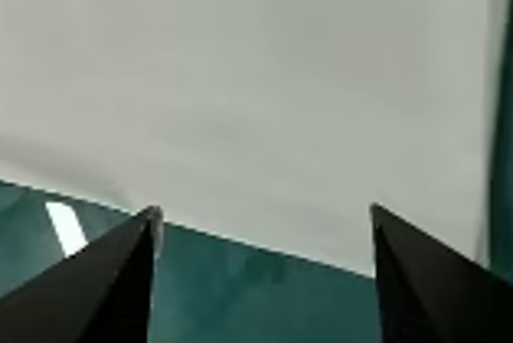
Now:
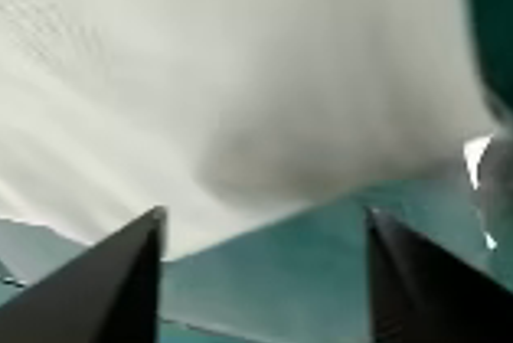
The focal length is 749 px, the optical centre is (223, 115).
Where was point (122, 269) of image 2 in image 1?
on the gripper
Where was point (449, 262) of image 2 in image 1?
on the gripper
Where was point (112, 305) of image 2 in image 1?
on the gripper
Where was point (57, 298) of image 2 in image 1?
on the gripper
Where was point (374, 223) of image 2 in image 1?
on the gripper
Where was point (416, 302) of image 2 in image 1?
on the gripper
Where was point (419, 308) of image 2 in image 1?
on the gripper
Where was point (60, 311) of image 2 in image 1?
on the gripper
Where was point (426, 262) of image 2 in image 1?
on the gripper
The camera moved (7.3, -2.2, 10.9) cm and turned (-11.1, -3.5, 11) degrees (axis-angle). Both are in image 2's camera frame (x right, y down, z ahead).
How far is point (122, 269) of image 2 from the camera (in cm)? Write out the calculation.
In image 1: it moves with the camera, so can't triangulate
Estimated depth ≈ 13.3 cm
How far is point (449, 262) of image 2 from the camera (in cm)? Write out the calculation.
In image 1: it moves with the camera, so can't triangulate
Estimated depth ≈ 13.2 cm
